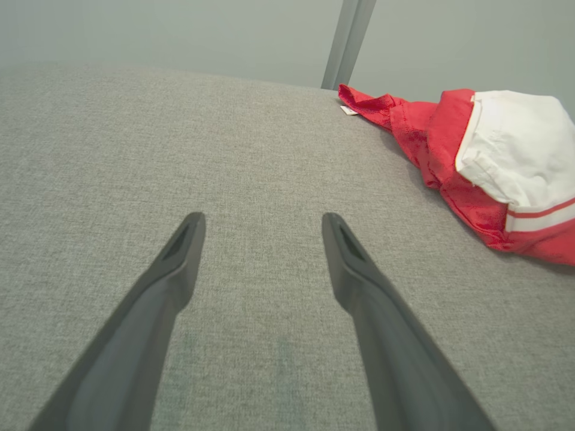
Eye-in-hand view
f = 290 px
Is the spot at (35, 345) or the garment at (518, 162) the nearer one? spot at (35, 345)
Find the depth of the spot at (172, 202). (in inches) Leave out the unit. 7.6
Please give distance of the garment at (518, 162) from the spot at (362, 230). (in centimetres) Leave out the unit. 12.7
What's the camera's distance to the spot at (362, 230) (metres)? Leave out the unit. 0.211
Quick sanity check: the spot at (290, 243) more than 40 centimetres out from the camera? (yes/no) No
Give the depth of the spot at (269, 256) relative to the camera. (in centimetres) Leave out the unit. 18.1
